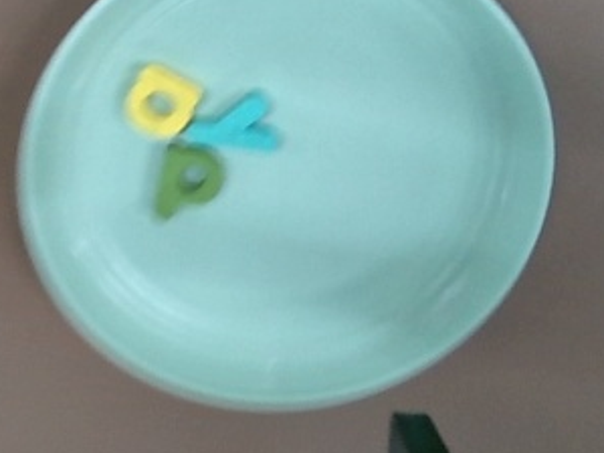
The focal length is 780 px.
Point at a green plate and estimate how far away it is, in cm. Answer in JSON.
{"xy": [348, 251], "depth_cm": 32.7}
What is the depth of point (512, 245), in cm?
30.7
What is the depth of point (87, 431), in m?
0.36
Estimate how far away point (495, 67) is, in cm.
28.6
